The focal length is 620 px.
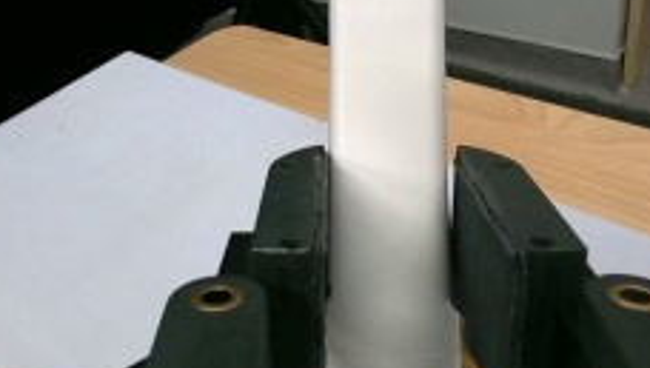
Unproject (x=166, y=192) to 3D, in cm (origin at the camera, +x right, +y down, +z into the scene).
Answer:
(-8.3, 0.4, 32.9)

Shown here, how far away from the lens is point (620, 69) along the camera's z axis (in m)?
1.28

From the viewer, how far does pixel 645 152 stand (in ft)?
1.01

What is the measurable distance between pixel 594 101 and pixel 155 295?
1240 millimetres

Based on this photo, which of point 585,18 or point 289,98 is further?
point 585,18

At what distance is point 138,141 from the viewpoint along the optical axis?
37.4cm

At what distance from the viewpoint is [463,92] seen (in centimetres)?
38.0

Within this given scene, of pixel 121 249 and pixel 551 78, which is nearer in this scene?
pixel 121 249

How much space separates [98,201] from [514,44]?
1235 mm

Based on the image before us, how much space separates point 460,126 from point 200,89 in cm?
16.9

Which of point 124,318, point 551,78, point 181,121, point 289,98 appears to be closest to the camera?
point 124,318

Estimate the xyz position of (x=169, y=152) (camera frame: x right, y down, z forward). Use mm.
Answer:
(-89, -18, 357)

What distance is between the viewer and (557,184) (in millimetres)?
303

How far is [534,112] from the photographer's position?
0.35 metres

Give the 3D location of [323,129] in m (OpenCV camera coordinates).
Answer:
(-0.001, -0.030, 0.343)

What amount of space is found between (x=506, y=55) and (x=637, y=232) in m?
1.25

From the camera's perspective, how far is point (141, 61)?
45.5 centimetres

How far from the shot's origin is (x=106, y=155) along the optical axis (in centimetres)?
36.8

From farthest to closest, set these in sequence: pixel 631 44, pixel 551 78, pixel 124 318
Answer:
1. pixel 551 78
2. pixel 631 44
3. pixel 124 318

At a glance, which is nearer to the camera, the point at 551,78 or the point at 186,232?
the point at 186,232

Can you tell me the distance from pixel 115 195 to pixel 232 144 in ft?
0.23

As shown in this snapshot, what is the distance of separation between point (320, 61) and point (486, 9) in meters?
1.06

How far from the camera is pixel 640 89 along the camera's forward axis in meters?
1.30
